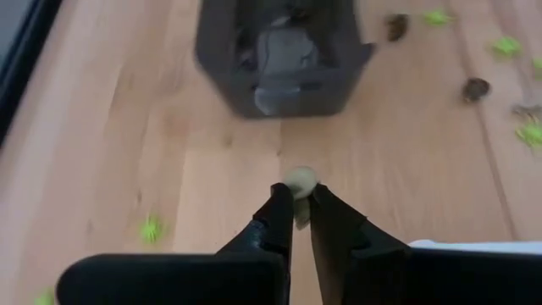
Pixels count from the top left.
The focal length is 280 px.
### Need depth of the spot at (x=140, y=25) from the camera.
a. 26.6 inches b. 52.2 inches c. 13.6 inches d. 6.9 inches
c.

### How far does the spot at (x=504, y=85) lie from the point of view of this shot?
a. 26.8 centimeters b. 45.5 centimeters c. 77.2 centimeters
a.

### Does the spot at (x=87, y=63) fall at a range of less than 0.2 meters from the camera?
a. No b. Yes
a.

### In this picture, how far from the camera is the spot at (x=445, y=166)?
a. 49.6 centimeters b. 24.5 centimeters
b.

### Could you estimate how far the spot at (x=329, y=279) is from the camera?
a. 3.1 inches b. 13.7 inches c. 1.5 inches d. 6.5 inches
a.

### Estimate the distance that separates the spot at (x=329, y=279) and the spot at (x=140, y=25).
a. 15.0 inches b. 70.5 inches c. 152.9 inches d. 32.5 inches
a.

